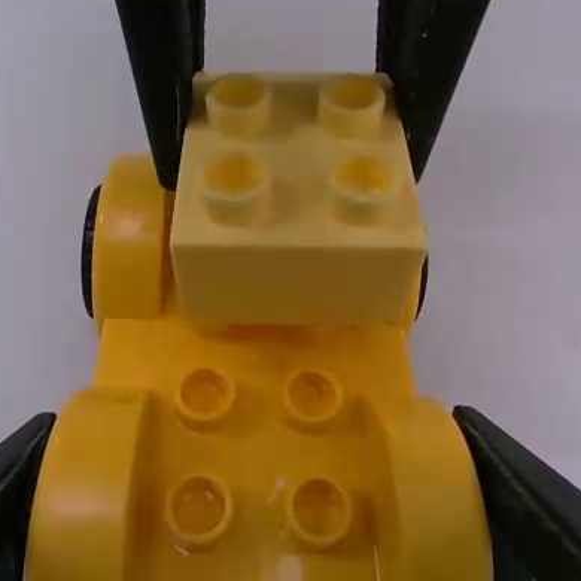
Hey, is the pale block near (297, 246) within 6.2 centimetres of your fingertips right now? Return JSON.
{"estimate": true}

